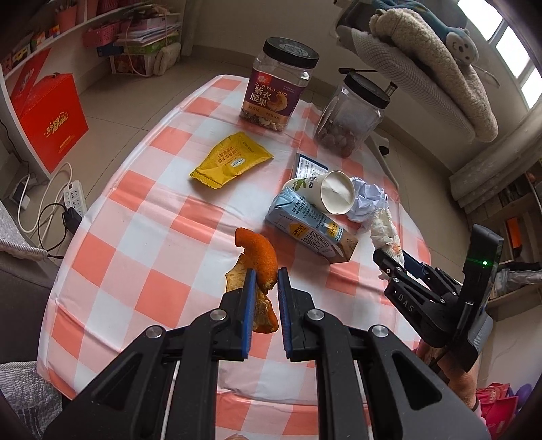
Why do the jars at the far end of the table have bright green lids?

The lids on those jars are black, not green.

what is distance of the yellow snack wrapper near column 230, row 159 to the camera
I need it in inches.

~12.2 inches

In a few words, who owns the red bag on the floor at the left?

Can't tell from the photo.

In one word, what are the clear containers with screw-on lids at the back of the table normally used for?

Storage

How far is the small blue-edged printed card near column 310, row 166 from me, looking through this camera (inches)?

~12.9 inches

